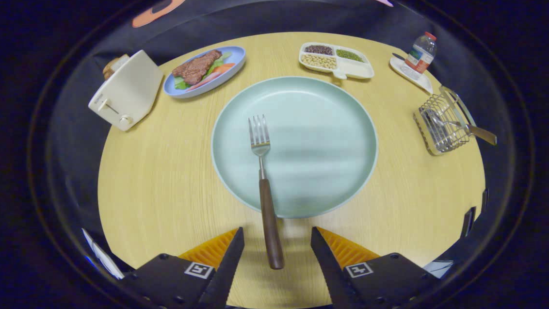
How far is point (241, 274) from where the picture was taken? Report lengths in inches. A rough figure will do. 6 inches
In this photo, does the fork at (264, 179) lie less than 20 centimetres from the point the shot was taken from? yep
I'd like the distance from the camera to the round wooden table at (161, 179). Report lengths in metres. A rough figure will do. 0.21 metres
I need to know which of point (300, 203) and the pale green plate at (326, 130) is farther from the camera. the pale green plate at (326, 130)
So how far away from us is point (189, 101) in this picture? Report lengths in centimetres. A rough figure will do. 26 centimetres
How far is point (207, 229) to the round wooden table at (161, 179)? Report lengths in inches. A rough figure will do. 5 inches
